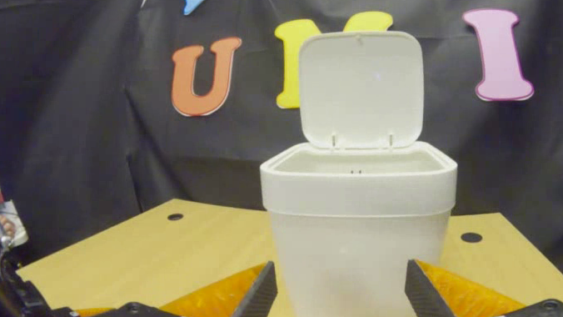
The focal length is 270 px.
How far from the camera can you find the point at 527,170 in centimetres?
49.4

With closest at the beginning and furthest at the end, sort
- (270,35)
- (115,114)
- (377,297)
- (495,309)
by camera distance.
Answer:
(495,309)
(377,297)
(270,35)
(115,114)

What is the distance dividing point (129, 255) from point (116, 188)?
0.557 m

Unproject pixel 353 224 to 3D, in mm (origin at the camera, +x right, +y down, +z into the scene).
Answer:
(66, 72, 238)

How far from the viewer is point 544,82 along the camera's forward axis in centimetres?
41.1

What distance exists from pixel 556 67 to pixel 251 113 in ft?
3.087

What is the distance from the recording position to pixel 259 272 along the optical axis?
137 millimetres

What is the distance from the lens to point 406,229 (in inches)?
8.88

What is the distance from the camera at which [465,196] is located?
0.606 metres

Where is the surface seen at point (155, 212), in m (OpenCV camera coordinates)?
(-0.480, 0.223, 0.898)

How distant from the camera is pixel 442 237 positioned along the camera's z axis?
23.2 cm

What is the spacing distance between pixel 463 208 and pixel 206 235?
2.415 feet

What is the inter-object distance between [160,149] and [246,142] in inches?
16.42

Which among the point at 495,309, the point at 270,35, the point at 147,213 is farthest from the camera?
the point at 147,213

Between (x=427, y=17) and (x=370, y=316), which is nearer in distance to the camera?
(x=370, y=316)

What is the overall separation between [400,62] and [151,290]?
0.669 metres

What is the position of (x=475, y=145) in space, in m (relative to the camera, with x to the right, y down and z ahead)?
(0.493, -0.035, 0.551)

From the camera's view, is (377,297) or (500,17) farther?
(500,17)

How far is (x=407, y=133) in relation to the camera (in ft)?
1.222

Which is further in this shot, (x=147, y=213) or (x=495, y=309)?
(x=147, y=213)

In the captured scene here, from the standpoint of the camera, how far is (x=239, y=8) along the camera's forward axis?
2.653 ft

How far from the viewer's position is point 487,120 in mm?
517

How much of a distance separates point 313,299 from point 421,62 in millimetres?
406
